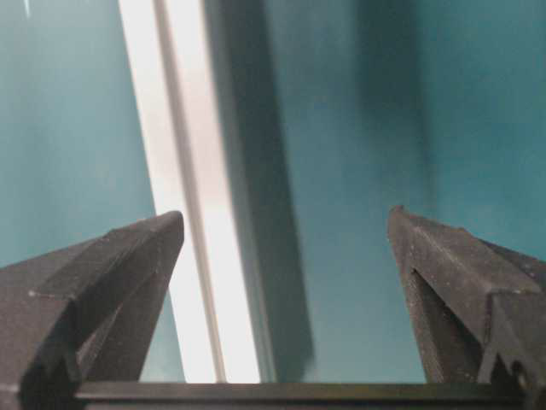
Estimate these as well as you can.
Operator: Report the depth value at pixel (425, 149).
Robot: About 25.6 cm.
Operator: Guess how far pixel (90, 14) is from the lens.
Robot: About 25.4 cm.
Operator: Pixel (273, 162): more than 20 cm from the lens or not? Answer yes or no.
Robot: Yes.
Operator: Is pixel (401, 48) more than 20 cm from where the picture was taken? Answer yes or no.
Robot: Yes.
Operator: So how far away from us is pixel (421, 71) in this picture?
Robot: About 25.1 cm.
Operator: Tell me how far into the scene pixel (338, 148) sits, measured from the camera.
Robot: About 25.9 cm.
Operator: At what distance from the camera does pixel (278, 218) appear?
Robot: About 26.5 cm.
